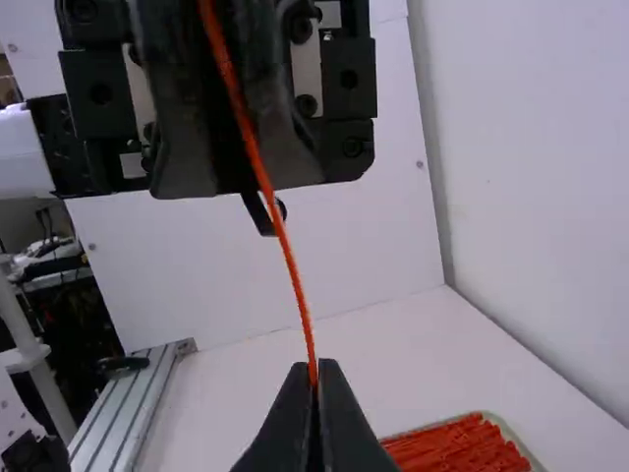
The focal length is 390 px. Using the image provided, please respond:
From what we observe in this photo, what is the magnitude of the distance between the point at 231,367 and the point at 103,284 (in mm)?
333

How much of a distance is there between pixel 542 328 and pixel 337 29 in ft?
2.21

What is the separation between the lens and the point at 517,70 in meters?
0.56

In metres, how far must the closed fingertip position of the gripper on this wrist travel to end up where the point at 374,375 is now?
0.63

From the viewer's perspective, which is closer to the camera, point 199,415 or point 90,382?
point 199,415

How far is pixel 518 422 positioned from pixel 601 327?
0.17 meters

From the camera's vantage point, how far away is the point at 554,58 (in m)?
0.49

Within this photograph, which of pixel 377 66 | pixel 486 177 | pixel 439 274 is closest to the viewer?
pixel 486 177

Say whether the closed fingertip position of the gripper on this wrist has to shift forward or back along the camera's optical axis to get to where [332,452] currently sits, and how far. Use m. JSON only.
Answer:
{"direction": "back", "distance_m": 0.039}

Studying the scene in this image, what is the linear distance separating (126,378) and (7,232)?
4.188 feet

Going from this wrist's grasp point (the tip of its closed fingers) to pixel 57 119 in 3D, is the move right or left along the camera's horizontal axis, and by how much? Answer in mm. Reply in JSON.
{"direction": "left", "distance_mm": 141}

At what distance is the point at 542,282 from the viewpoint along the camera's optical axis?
621mm

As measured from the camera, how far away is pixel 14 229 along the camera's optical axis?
1636 mm

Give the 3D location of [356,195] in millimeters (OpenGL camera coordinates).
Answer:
(90, 101, -861)

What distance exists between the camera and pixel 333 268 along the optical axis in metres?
0.90

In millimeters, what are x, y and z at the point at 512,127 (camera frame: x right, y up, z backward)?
(310, 178, -603)

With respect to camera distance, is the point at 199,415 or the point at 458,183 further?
the point at 458,183

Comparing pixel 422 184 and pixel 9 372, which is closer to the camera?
pixel 422 184

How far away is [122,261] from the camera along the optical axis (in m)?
0.83

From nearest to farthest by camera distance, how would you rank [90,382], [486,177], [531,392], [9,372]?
[531,392] < [486,177] < [9,372] < [90,382]

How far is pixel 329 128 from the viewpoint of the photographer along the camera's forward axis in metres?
0.14

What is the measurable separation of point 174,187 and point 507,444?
543mm

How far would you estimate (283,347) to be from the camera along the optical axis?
84.0 centimetres

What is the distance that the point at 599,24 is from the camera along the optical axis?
1.390ft

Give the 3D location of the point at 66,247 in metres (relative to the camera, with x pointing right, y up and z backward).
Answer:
(-1.142, -0.031, -1.749)

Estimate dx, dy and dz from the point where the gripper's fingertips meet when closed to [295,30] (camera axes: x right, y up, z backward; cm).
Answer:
(-0.7, 9.8, -2.0)

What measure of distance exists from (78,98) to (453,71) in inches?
29.51
